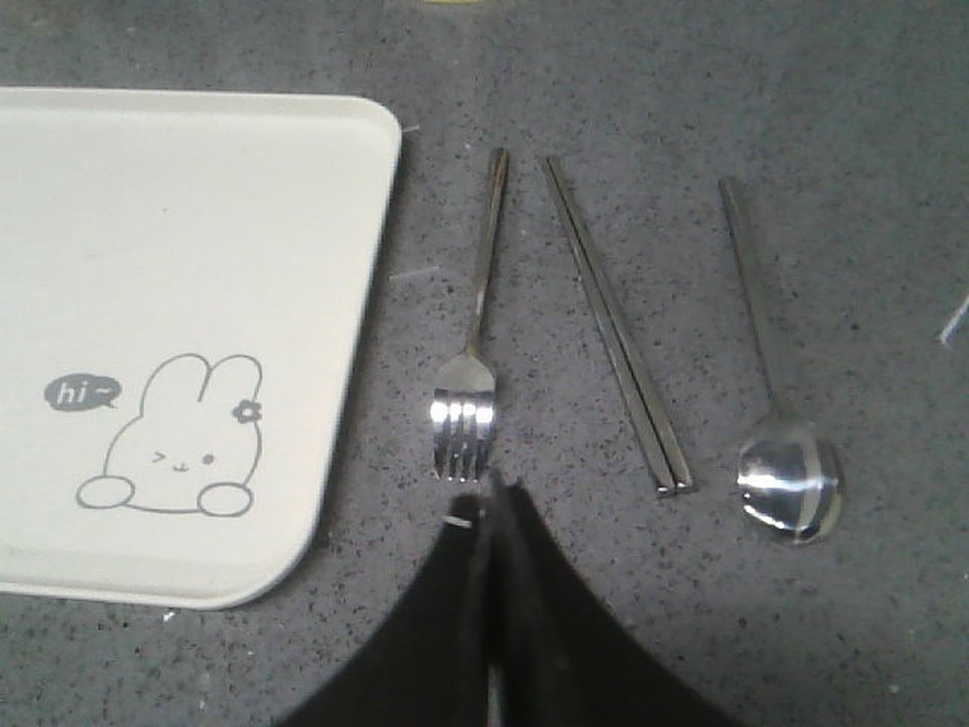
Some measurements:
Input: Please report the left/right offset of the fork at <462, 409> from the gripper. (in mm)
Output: It comes to 11 mm to the left.
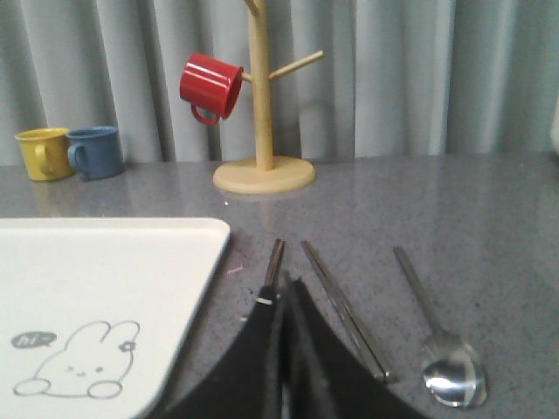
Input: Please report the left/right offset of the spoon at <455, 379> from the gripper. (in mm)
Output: It comes to 100 mm to the right.
